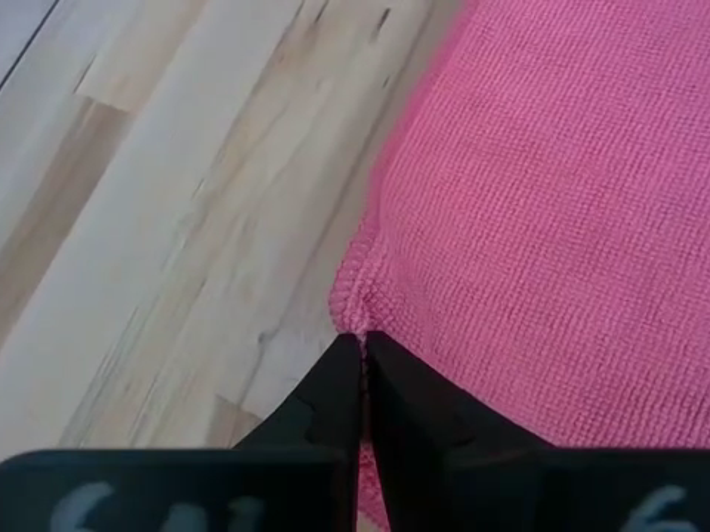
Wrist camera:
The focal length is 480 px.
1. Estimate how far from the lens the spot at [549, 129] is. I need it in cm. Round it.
The spot at [549, 129] sits about 16cm away.
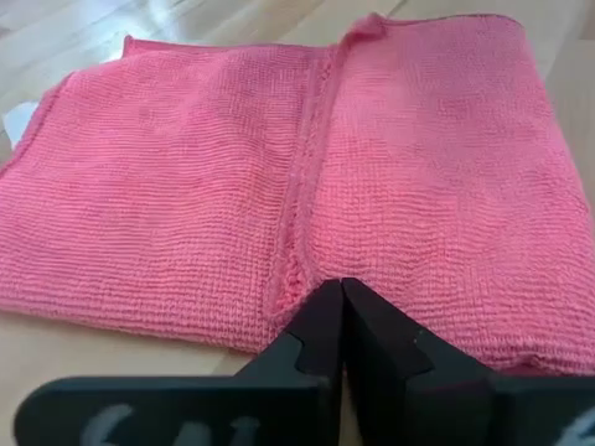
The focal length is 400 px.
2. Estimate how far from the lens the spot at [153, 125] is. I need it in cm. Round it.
The spot at [153, 125] sits about 16cm away.
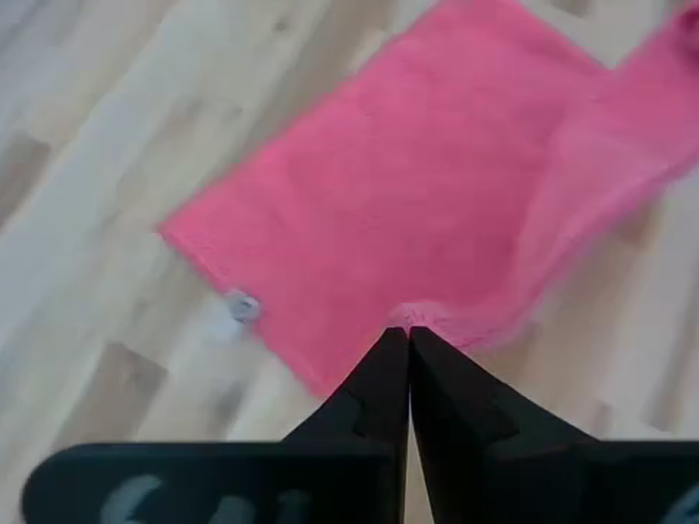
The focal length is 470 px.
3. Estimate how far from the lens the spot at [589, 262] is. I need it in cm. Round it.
The spot at [589, 262] sits about 29cm away.
